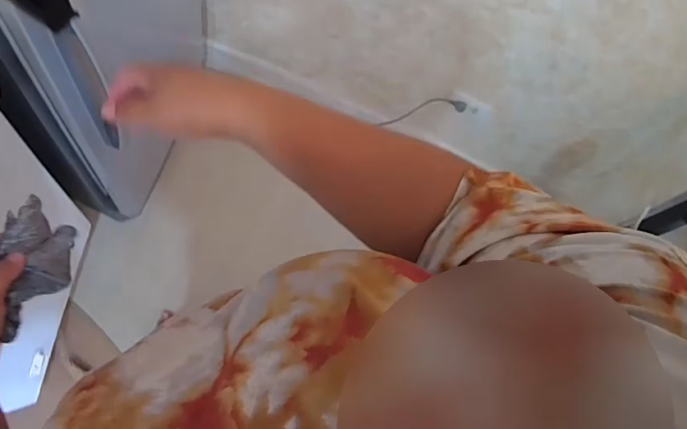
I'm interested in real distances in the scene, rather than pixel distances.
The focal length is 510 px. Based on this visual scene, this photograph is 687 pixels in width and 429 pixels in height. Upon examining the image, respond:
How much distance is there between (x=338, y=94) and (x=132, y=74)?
1.085 m

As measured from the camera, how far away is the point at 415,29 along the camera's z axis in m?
1.129

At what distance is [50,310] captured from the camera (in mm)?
1016

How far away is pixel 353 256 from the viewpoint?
0.301 meters

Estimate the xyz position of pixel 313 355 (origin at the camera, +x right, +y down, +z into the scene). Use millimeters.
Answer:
(-11, 69, 244)

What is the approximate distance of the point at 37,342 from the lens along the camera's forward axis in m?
0.964

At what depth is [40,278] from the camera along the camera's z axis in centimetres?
39.8

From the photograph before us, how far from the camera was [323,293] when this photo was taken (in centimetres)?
27.1

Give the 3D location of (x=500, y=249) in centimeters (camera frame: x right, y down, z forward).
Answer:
(9.5, 2.3, 29.3)

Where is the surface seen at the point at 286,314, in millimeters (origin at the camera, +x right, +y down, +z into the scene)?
(-29, 54, 272)

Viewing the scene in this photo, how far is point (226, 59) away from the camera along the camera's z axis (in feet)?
4.822

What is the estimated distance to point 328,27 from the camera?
121.4 cm

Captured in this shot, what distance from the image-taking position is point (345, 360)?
237 mm
